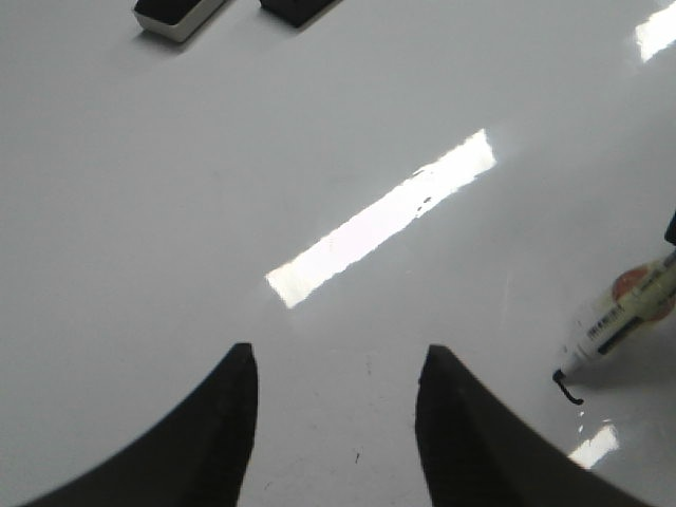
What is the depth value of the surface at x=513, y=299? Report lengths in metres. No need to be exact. 0.32 m.
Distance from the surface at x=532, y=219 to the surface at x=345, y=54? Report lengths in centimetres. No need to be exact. Somewhere around 21 cm.
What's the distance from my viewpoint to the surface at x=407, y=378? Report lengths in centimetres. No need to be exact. Roughly 30 cm from the viewpoint.
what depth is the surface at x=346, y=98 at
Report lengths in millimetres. 420 mm from the camera.
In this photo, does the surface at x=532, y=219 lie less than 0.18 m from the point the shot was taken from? No.
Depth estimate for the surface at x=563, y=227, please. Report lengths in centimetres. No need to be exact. Depth: 34 cm.
